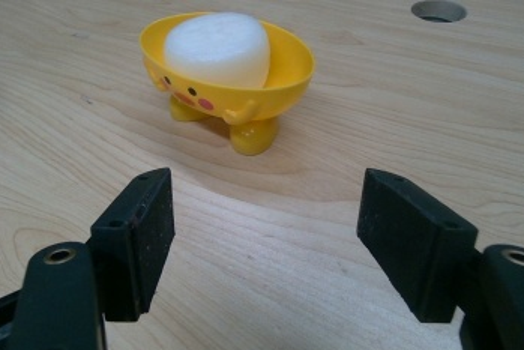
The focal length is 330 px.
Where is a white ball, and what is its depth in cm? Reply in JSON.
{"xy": [216, 44], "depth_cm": 18.8}
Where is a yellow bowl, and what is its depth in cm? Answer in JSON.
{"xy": [245, 105], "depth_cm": 17.8}
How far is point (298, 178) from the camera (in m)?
0.20
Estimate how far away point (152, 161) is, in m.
0.22
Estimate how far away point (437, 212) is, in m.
0.07
